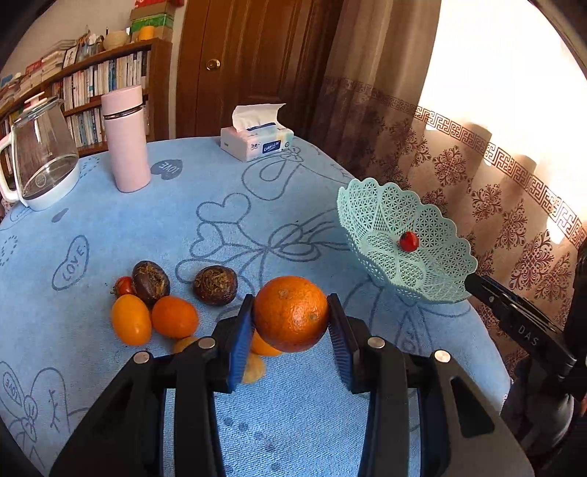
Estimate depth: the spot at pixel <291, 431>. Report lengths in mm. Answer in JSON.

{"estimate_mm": 122}

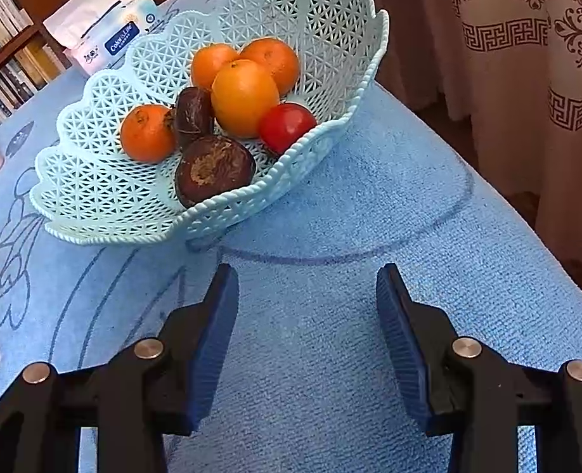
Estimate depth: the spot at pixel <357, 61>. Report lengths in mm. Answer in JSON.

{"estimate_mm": 185}

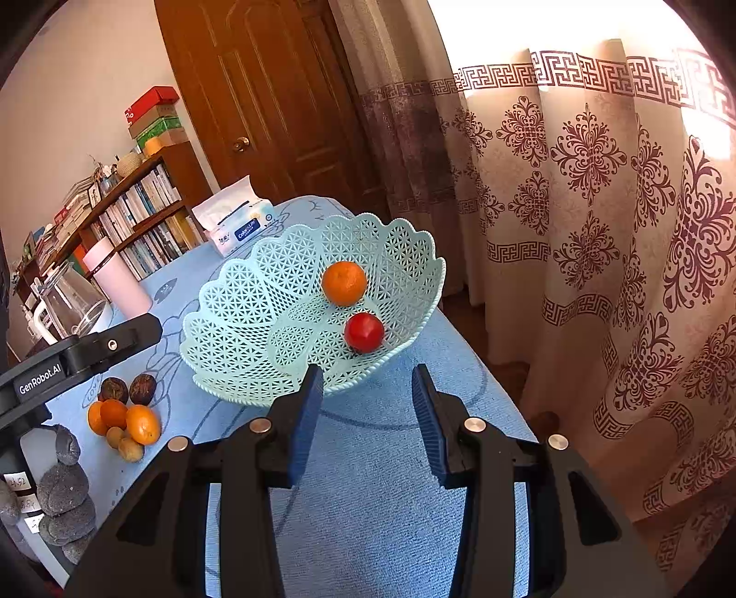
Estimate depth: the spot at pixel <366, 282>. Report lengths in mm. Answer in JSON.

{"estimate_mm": 244}

